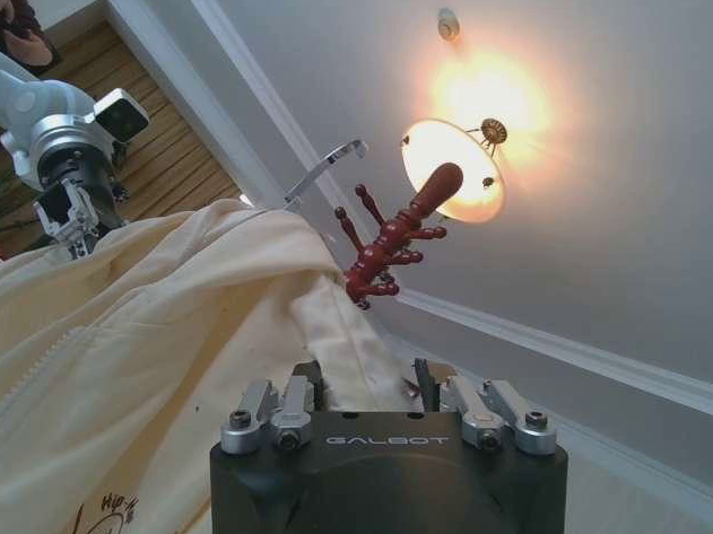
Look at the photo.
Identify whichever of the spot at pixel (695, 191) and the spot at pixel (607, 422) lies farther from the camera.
The spot at pixel (607, 422).
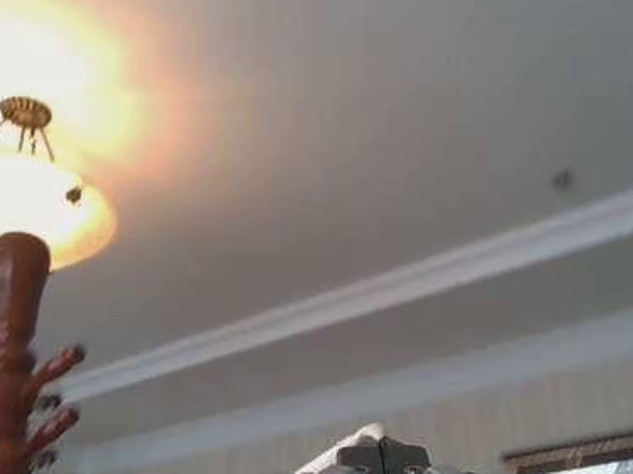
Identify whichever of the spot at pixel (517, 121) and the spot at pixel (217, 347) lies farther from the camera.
The spot at pixel (217, 347).
